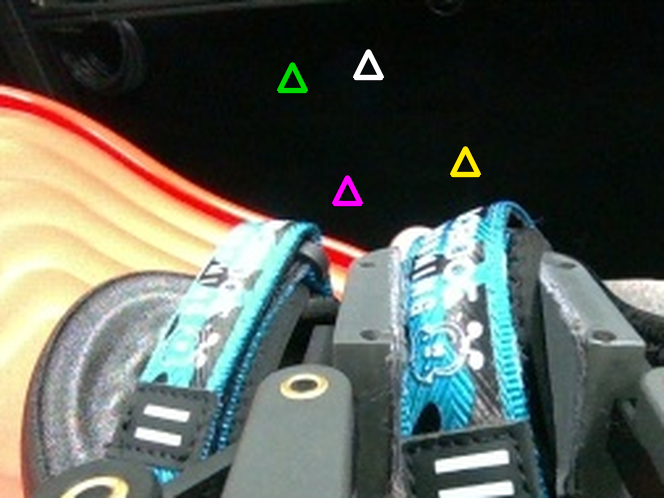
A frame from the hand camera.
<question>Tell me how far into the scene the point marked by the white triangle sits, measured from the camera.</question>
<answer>Roughly 1.34 meters</answer>
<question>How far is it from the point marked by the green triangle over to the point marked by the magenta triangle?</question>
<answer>Roughly 0.32 meters</answer>
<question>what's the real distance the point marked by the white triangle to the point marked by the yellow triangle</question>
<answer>Roughly 0.34 meters</answer>
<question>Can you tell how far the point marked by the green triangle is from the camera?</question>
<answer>Roughly 1.41 meters</answer>
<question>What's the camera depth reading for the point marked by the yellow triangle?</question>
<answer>Roughly 1.41 meters</answer>
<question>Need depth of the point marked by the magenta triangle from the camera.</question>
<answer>Roughly 1.54 meters</answer>
